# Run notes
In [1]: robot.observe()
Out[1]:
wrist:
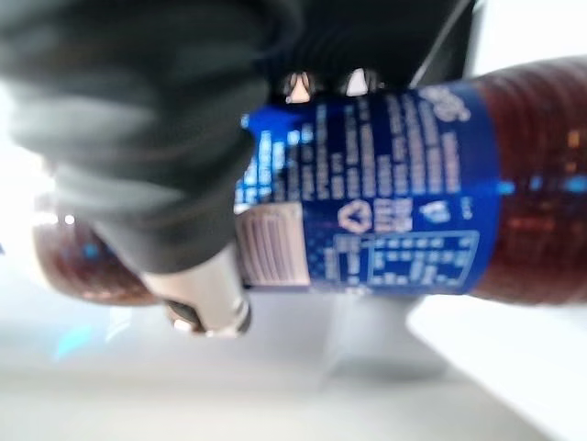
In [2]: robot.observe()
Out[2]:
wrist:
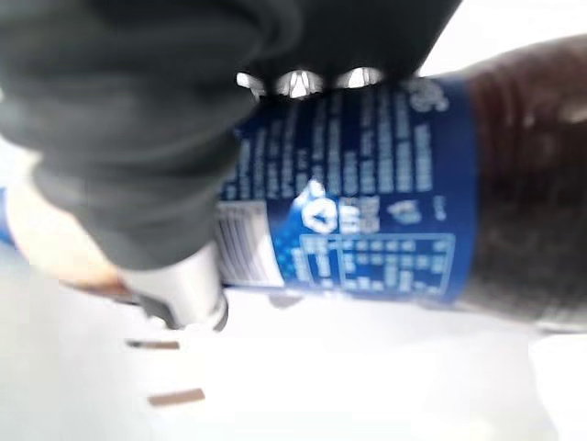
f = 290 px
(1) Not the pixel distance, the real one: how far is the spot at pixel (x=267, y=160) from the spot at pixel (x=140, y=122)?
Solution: Roughly 3.9 cm
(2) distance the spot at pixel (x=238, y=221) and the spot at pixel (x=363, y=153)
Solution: Roughly 3.6 cm
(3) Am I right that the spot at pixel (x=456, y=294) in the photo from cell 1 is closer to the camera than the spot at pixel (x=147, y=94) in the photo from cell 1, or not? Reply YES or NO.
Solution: NO
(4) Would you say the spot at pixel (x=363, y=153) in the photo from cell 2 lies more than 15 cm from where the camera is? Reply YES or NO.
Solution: NO
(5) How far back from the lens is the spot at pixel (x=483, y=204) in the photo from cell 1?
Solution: Roughly 7.4 cm
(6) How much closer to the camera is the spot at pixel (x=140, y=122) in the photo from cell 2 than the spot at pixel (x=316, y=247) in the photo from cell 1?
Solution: 4.5 cm
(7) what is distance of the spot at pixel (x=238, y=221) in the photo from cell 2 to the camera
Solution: Roughly 7.9 cm
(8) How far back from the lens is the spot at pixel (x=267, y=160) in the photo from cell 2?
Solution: Roughly 7.5 cm
